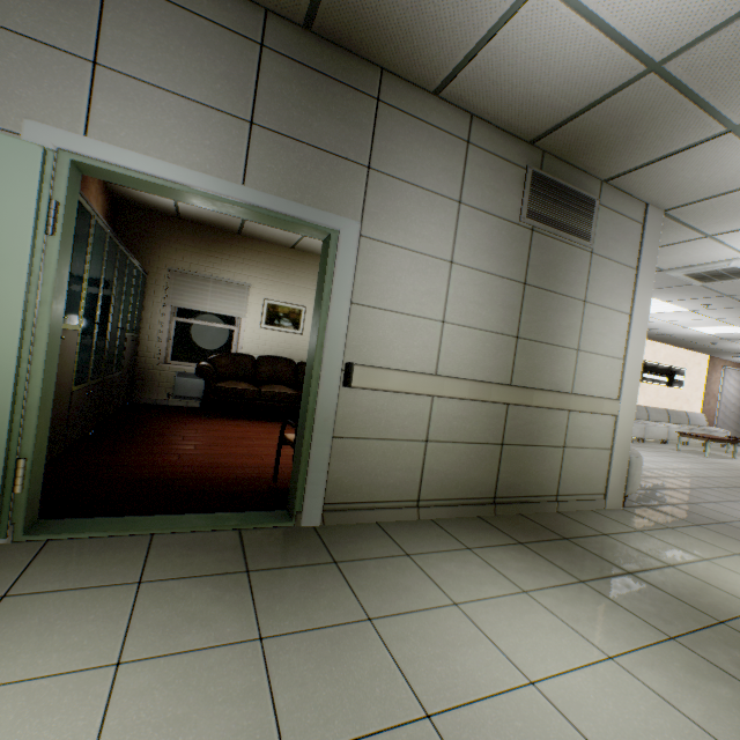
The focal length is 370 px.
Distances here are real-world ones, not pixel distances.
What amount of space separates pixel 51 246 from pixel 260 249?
5462 millimetres

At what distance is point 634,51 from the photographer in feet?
7.41

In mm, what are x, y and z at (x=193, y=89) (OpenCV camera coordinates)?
(-1041, -1655, 2184)

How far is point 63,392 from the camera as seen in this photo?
3020mm

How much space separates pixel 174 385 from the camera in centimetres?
657

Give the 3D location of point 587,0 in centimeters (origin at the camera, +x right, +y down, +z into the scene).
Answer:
(117, -199, 199)

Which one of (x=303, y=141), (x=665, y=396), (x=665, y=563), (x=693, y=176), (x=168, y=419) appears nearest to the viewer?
(x=303, y=141)

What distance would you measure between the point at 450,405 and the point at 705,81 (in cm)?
271

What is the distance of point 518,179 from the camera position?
323cm

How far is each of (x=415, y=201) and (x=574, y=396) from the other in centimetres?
239

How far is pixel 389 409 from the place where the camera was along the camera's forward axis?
2.86 meters

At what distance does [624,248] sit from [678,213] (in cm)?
84

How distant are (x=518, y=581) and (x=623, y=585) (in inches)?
29.2

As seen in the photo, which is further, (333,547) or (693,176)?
(693,176)

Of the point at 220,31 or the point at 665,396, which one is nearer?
the point at 220,31

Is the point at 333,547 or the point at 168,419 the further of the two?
the point at 168,419

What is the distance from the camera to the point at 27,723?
1.09m

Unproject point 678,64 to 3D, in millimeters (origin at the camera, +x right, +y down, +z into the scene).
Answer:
(1908, -1894, 2291)

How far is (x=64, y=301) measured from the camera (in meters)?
2.13

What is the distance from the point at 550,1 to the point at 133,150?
245cm

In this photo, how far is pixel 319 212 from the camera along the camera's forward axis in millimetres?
2514

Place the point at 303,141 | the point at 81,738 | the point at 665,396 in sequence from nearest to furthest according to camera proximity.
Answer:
the point at 81,738
the point at 303,141
the point at 665,396

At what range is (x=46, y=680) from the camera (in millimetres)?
1233
